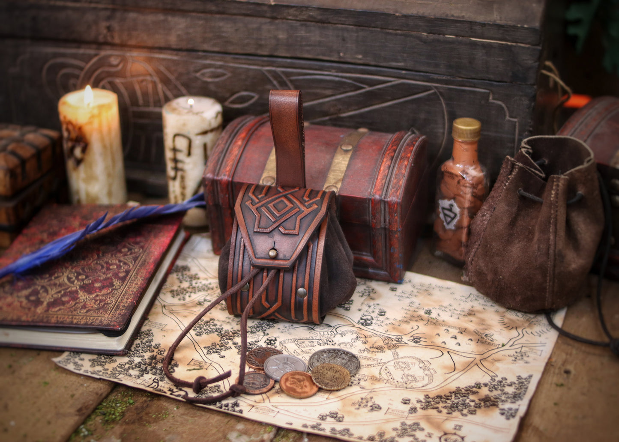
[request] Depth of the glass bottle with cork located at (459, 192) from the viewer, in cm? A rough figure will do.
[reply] 78 centimeters
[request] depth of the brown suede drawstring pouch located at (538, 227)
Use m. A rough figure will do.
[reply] 0.73 meters
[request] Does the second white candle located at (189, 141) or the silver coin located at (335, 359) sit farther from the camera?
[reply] the second white candle
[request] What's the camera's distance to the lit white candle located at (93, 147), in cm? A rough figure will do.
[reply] 85 centimeters
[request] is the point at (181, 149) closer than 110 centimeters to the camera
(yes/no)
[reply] yes
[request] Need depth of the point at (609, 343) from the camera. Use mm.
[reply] 713 millimeters
